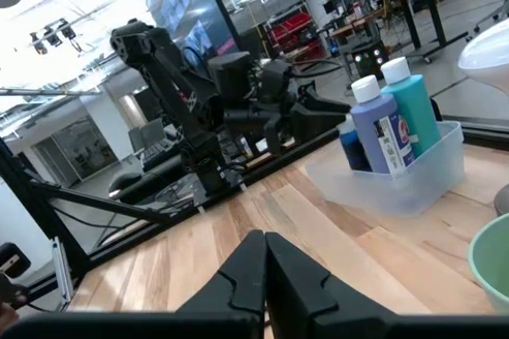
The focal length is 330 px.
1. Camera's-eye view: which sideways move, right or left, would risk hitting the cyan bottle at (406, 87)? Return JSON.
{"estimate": "right"}
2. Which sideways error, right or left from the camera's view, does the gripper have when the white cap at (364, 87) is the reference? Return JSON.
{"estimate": "left"}
